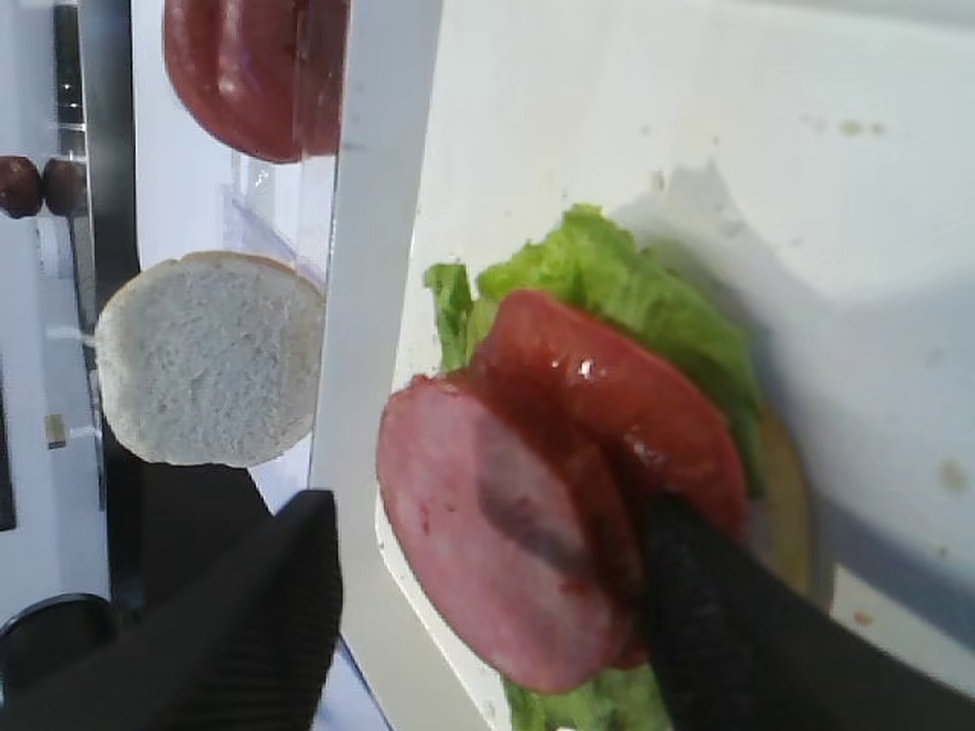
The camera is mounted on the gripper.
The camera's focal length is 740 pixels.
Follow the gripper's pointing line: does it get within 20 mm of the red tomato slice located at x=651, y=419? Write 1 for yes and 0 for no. 0
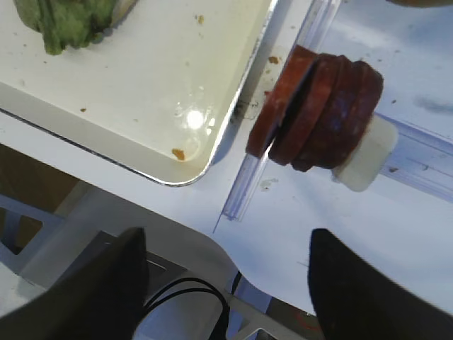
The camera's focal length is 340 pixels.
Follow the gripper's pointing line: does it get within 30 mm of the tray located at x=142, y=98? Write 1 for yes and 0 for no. 0
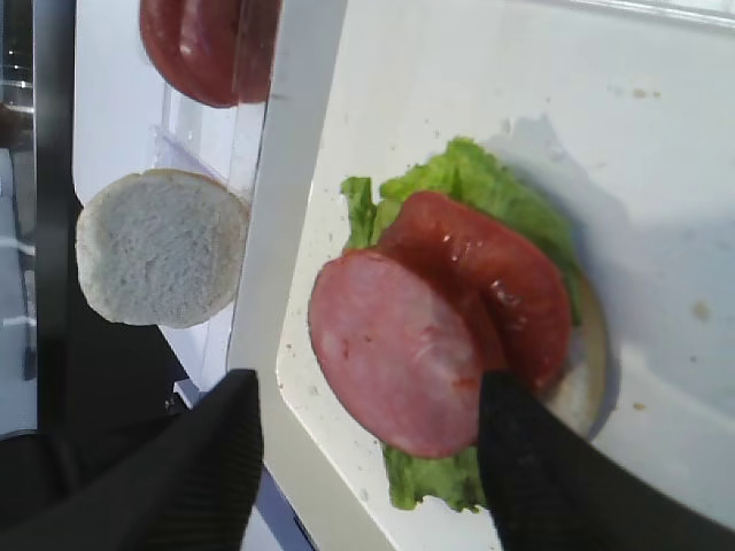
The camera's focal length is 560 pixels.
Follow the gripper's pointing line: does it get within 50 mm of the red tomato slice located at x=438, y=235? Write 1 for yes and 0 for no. 1
